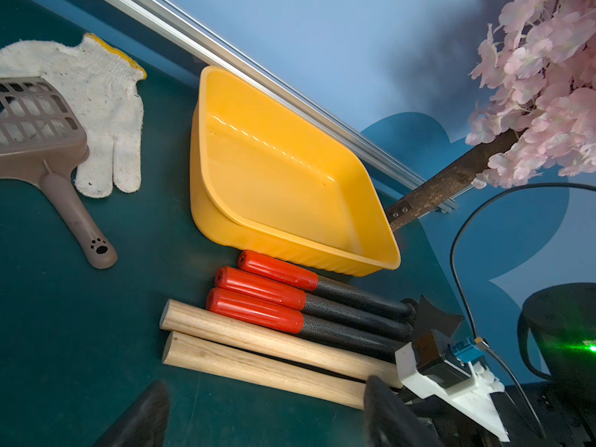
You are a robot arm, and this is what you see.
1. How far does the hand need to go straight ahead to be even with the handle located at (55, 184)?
0.149 m
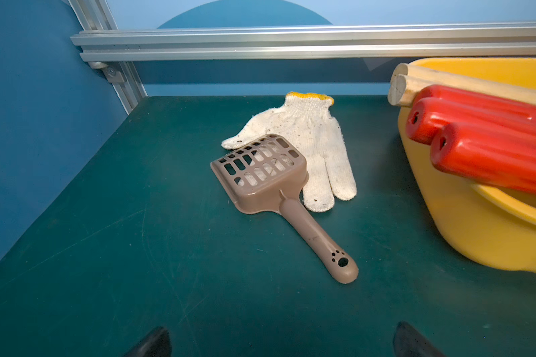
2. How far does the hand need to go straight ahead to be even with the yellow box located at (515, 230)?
0.049 m
